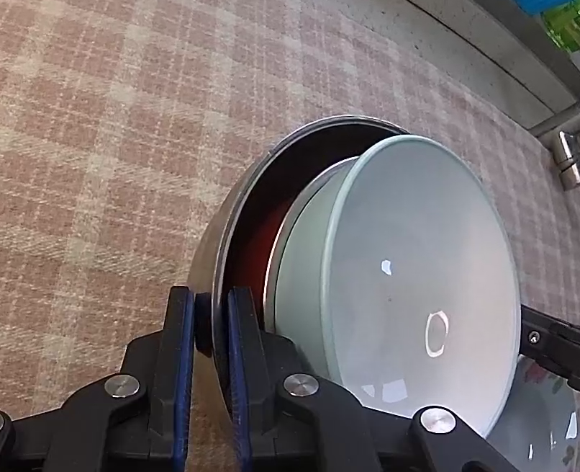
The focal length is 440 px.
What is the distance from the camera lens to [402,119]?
0.996 feet

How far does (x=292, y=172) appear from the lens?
0.15 m

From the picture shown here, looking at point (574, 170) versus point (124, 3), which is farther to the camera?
point (574, 170)

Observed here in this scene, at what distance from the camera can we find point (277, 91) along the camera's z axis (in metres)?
0.24

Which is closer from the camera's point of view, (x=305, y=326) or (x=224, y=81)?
(x=305, y=326)

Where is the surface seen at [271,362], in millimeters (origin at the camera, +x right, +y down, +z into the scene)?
(-3, 28, 94)

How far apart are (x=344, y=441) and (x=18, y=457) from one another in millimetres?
56

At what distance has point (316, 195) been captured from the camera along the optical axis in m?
0.13

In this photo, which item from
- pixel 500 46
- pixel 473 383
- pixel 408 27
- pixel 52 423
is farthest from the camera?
pixel 500 46

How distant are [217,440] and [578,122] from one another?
1.598 ft

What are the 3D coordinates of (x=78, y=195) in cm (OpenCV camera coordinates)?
(-8.7, -1.5, 16.6)

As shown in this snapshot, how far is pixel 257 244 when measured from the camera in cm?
13.4

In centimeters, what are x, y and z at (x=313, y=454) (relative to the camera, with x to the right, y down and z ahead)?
(0.5, 3.8, 7.2)

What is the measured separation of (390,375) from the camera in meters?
0.15

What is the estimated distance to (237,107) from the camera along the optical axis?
0.734 feet

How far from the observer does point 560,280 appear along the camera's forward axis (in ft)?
1.31

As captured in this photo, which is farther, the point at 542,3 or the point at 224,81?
the point at 542,3

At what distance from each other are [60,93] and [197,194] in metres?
0.08

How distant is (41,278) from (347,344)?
116 mm

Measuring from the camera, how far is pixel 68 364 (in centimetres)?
15.0

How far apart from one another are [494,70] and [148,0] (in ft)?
1.59

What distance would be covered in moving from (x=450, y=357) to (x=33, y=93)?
0.21 m

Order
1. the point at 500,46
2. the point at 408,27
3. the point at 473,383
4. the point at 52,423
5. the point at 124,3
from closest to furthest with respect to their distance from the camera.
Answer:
the point at 52,423, the point at 473,383, the point at 124,3, the point at 408,27, the point at 500,46
